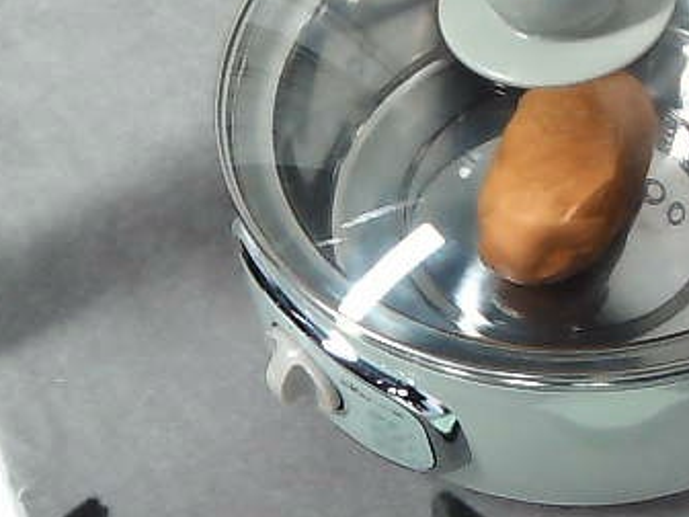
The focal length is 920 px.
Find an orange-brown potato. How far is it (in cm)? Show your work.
Position in the image: (564, 179)
Edge pixels: (500, 147), (637, 206)
Apparent size = sqrt((637 - 500)^2 + (206 - 147)^2) = 149 px
Physical size: about 5.7 cm
Distance = focal length * physical size / apparent size = 920 * 5.7 / 149 = 35.2 cm
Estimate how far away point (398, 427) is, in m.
0.321
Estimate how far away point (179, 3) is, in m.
0.572
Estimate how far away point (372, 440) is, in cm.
34.8
